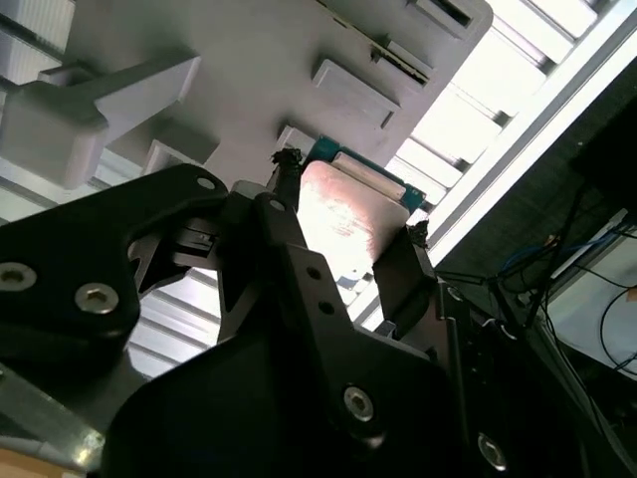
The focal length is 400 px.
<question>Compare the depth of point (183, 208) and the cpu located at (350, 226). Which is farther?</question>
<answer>the cpu located at (350, 226)</answer>
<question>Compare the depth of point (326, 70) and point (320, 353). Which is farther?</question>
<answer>point (326, 70)</answer>
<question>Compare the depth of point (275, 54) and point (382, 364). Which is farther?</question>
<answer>point (275, 54)</answer>
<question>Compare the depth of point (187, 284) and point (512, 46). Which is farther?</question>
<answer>point (187, 284)</answer>
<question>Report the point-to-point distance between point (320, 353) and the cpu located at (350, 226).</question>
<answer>82mm</answer>
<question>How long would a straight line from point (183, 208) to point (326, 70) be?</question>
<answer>176mm</answer>
